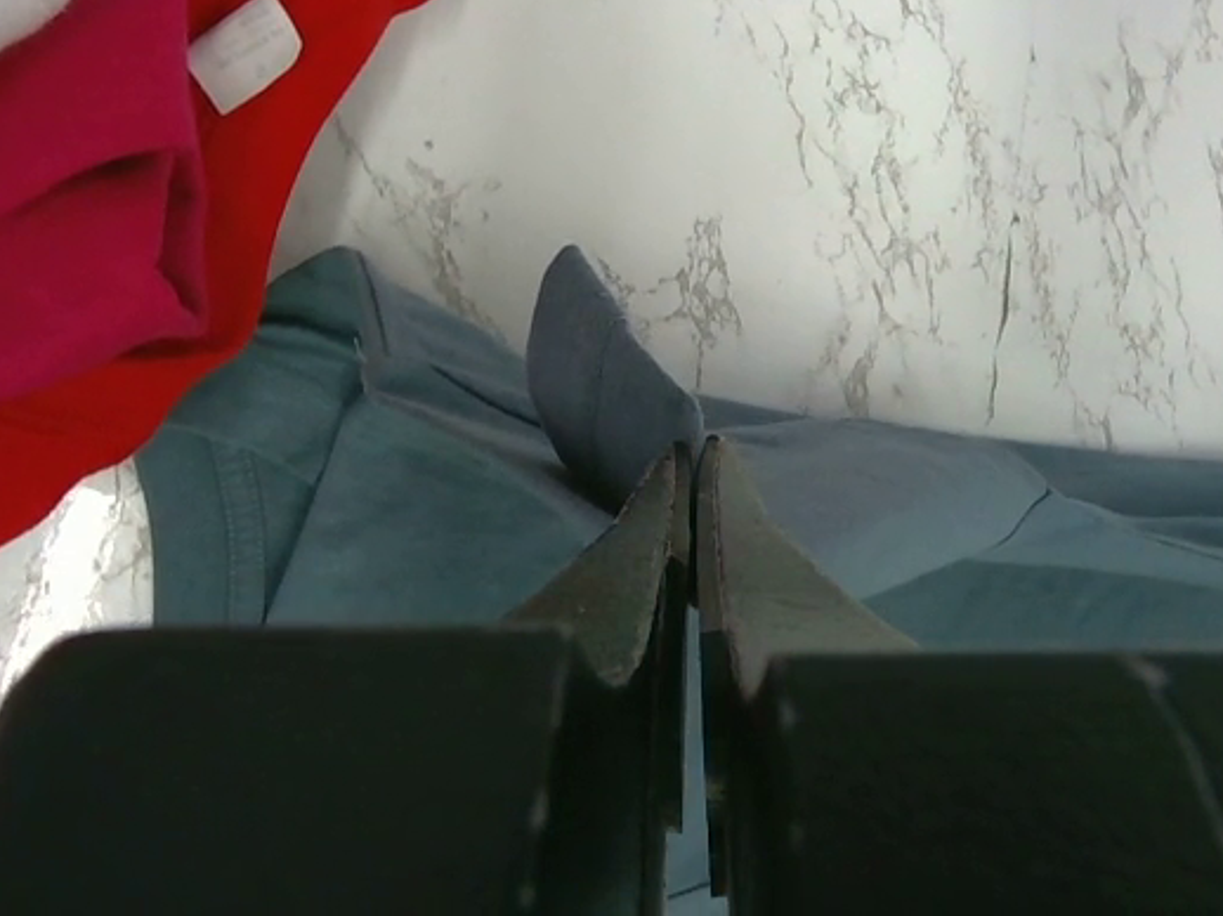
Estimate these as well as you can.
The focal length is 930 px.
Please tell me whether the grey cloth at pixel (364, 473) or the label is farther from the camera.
the grey cloth
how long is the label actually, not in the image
2.5 centimeters
